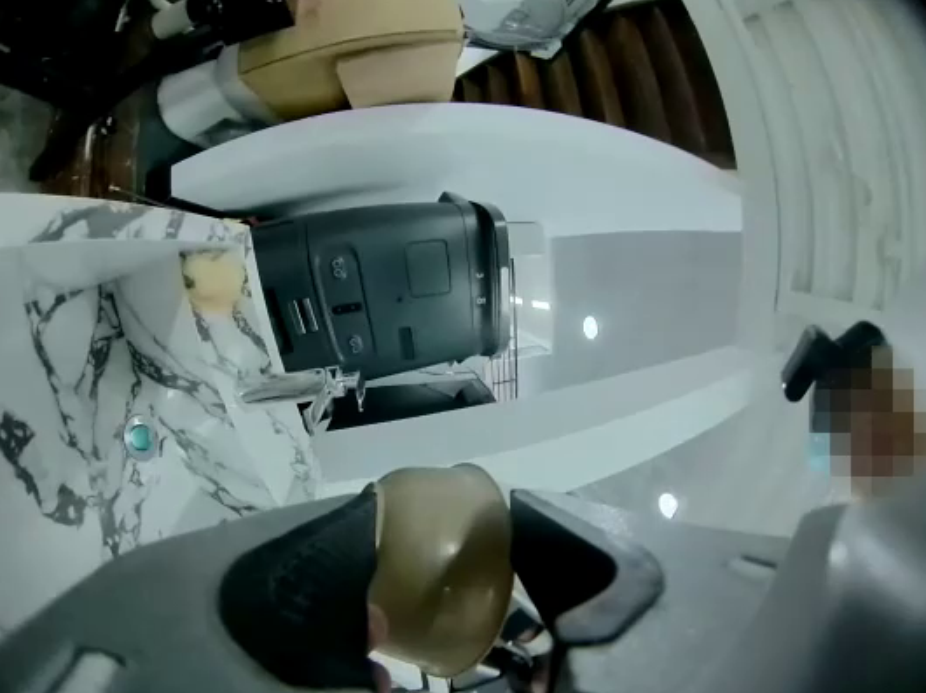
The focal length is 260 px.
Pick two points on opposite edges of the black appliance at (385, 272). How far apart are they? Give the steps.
True span ≈ 50.9 cm
Edges: (375, 206), (400, 370)
Apparent span = √((400 − 375)² + (370 − 206)²) = 166 px
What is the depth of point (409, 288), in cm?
73.8
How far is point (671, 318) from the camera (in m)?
3.13
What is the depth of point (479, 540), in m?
0.10
